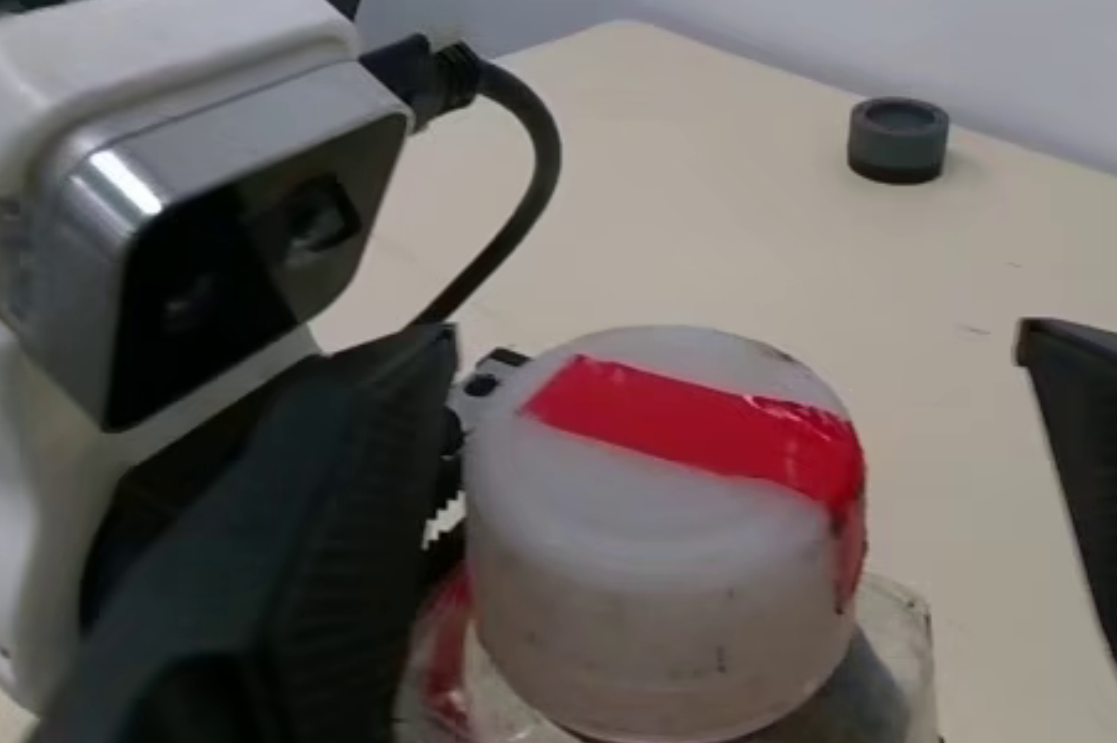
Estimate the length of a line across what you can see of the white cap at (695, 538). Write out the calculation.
Actual size: about 3.6 cm
Edges: (469, 538), (863, 538)
Apparent size = 863 - 469 = 394 px
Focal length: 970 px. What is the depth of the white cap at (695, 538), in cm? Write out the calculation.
Depth = focal length * actual size / apparent size = 970 * 3.6 / 394 = 8.9 cm
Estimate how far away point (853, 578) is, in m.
0.092
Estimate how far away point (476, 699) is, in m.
0.106
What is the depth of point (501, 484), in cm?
8.4
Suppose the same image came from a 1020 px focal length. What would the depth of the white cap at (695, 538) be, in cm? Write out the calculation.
Depth = focal length * actual size / apparent size = 1020 * 3.6 / 394 = 9.3 cm
